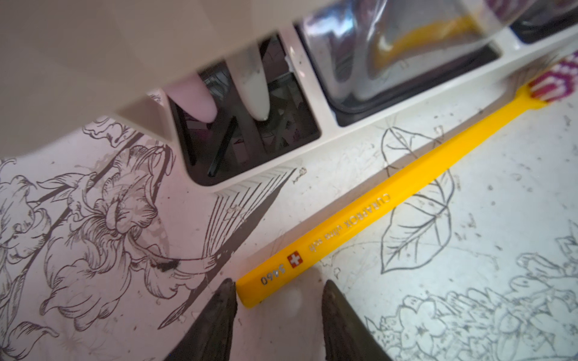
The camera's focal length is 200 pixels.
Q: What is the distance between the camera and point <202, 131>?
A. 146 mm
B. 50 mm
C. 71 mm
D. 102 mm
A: D.
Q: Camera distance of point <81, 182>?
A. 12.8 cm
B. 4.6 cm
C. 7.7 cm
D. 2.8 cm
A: A.
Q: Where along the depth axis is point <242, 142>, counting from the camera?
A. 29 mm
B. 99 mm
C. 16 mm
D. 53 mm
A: B.
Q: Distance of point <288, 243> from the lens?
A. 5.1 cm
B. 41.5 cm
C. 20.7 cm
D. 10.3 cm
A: D.
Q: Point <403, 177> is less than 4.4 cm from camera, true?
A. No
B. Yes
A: A.
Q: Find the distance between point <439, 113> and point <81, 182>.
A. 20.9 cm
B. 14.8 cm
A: A.
